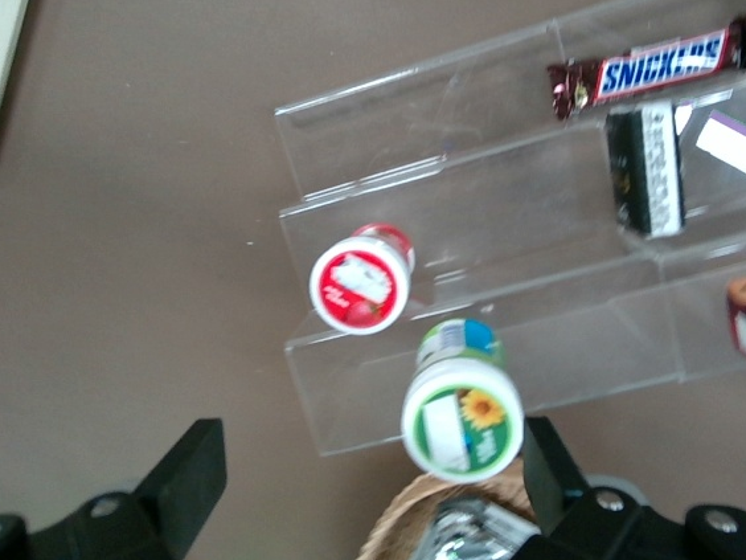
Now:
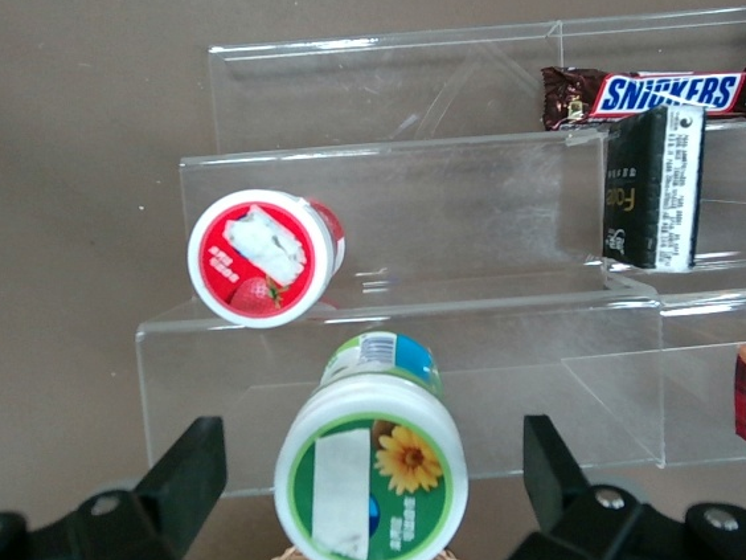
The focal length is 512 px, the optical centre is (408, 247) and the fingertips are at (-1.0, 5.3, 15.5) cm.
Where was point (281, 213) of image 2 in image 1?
[367, 255]
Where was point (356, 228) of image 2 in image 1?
[419, 236]
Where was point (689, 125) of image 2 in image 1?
[662, 119]
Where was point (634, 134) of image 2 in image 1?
[621, 131]
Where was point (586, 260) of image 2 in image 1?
[605, 227]
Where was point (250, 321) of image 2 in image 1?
[362, 330]
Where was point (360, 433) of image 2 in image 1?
[449, 398]
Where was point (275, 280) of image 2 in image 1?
[373, 300]
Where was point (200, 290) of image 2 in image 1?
[324, 316]
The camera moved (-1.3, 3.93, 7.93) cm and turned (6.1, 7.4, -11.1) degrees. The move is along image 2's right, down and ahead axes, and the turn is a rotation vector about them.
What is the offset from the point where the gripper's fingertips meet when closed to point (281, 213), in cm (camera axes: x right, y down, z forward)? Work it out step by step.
In image 1: (367, 255)
Lens distortion: small
With the camera's turn undone = (367, 255) rotated by (-6.1, -7.4, 11.1) degrees = (293, 295)
Disparity in y = 295 - 213 = 82 px
Pixels from centre = 295 - 247 = 48 px
Depth = (focal length * move down - pixels from centre * move ahead) / disparity = (512 * 3.93 - 48 * 7.93) / 82 = (2012.16 - 380.64) / 82 = 1631.52 / 82 = 19.9 cm
Right of the camera = (x - centre x) * depth / focal length = (281 - 408) * 19.9 / 512 = -4.9 cm
Down from the camera = (y - centre y) * depth / focal length = (213 - 247) * 19.9 / 512 = -1.3 cm
From the fingertips = (right, down, depth) - fingertips = (-4.9, -1.3, 19.9) - (-1.0, 5.3, 15.5) = (-3.9, -6.6, 4.4) cm
If I closed now, would that point be between the fingertips? no
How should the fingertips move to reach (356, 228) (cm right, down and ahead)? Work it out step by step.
In image 1: (419, 236)
Lens distortion: small
With the camera's turn undone = (419, 236) rotated by (-6.1, -7.4, 11.1) degrees = (350, 286)
Disparity in y = 286 - 228 = 58 px
Pixels from centre = 286 - 247 = 39 px
Depth = (focal length * move down - pixels from centre * move ahead) / disparity = (512 * 3.93 - 39 * 7.93) / 58 = (2012.16 - 309.27) / 58 = 1702.89 / 58 = 29.4 cm
Right of the camera = (x - centre x) * depth / focal length = (356 - 408) * 29.4 / 512 = -3.0 cm
Down from the camera = (y - centre y) * depth / focal length = (228 - 247) * 29.4 / 512 = -1.1 cm
From the fingertips = (right, down, depth) - fingertips = (-3.0, -1.1, 29.4) - (-1.0, 5.3, 15.5) = (-2.0, -6.4, 13.9) cm
If I closed now, would that point be between the fingertips? no
